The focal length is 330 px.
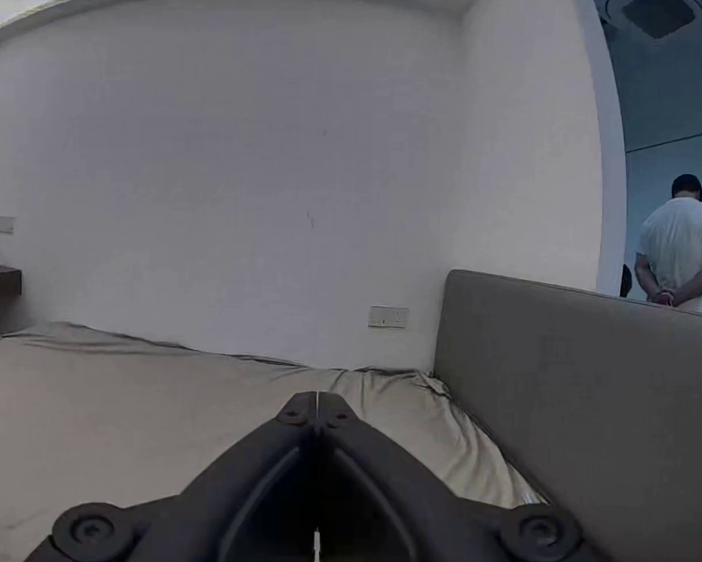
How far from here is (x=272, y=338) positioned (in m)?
1.430

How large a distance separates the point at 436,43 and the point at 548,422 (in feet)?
5.573

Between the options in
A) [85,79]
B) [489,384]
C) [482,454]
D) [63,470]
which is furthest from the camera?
[85,79]

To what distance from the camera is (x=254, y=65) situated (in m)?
1.269

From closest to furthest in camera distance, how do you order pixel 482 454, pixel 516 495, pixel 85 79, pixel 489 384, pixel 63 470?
pixel 63 470 < pixel 516 495 < pixel 482 454 < pixel 489 384 < pixel 85 79

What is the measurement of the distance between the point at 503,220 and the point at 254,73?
1.263m

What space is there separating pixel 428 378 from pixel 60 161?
7.013 feet

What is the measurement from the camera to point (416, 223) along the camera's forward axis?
4.757 feet

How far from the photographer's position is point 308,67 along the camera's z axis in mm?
1304

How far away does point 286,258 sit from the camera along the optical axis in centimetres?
139.6

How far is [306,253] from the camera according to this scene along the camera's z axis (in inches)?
55.30

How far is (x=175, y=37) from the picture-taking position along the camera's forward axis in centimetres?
118.7

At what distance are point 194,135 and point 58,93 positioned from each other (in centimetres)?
100.7

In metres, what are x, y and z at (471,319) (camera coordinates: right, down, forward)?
(0.453, 0.148, 1.180)

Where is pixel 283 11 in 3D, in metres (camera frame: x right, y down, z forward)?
(-0.305, -1.348, 1.245)

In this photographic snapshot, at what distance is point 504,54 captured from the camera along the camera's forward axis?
1.029m

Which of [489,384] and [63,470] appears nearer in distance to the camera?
[63,470]

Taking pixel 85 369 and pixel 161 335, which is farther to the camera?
pixel 161 335

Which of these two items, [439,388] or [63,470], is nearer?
[63,470]

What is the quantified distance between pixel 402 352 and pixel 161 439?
1.096 m

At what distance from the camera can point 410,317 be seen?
58.94 inches

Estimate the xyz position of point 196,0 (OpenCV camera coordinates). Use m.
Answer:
(-0.786, -1.495, 1.167)

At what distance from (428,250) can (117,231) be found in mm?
1478
